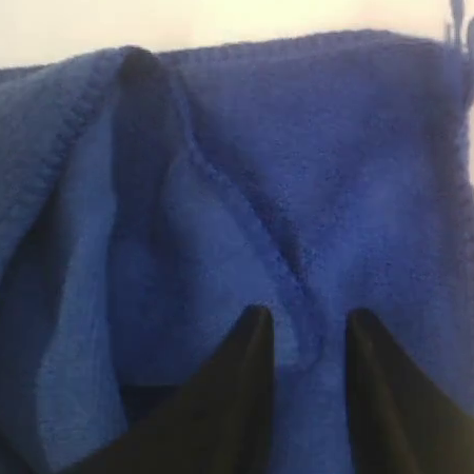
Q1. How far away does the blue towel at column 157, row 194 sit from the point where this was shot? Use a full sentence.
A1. The distance between the lens and the blue towel at column 157, row 194 is 15.4 cm.

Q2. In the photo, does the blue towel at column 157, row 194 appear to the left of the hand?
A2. yes

